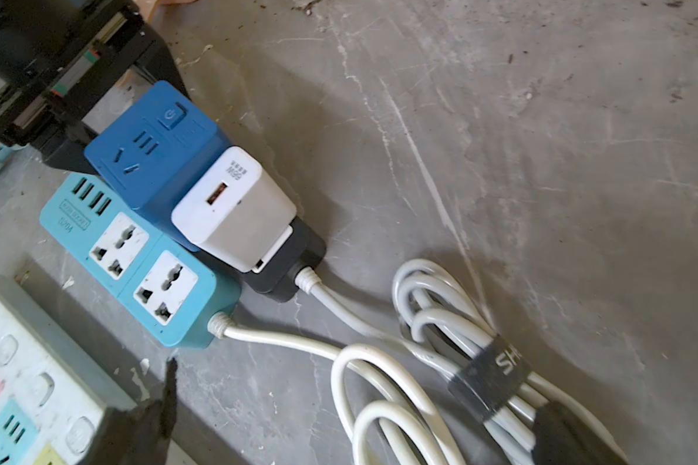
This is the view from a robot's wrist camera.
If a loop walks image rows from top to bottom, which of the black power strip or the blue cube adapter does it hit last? the black power strip
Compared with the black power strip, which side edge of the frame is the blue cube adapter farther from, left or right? right
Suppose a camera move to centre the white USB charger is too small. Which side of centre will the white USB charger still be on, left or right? left
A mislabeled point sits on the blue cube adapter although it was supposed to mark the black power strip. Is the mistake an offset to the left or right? left
